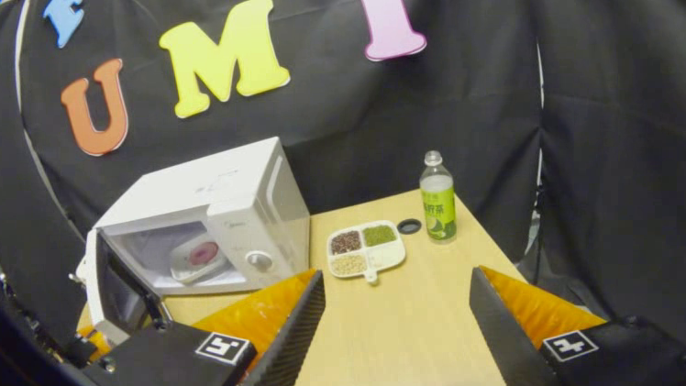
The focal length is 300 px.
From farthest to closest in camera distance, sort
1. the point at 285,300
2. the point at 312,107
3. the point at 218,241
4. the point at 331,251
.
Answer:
the point at 312,107 > the point at 331,251 > the point at 218,241 > the point at 285,300

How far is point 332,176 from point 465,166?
0.420m

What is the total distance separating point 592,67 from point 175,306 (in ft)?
3.998

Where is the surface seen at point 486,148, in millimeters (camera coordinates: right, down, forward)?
(452, -152, 847)

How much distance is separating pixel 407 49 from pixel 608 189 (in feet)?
2.399

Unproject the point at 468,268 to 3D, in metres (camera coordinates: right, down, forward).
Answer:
(0.218, 0.160, 0.484)

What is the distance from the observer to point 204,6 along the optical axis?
604 mm

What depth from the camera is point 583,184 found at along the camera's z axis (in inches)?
26.55

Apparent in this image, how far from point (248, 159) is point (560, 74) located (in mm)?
873

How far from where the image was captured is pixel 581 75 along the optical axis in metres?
0.536

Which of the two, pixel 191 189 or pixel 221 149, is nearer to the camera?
pixel 191 189

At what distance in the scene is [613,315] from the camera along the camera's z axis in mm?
588

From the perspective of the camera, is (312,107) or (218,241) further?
(312,107)

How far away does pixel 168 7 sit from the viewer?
0.566 meters

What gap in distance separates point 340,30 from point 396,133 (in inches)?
14.52

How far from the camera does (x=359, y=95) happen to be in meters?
0.755

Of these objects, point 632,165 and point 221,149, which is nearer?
point 632,165

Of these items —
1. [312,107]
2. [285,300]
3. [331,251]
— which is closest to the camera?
[285,300]

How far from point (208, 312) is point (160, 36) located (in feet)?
2.603

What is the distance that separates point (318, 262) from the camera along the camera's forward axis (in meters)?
0.622

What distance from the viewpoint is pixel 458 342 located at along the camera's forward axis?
0.360 m

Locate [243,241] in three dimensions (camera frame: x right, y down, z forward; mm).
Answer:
(-160, 90, 450)

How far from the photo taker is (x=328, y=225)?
2.446ft
